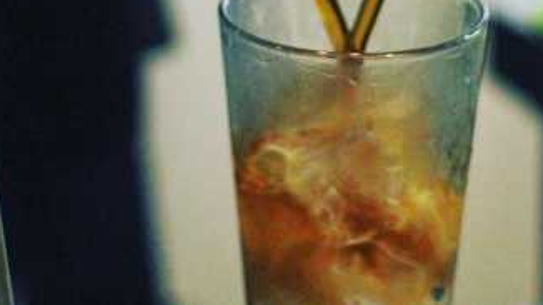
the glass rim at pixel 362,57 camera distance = 56 centimeters
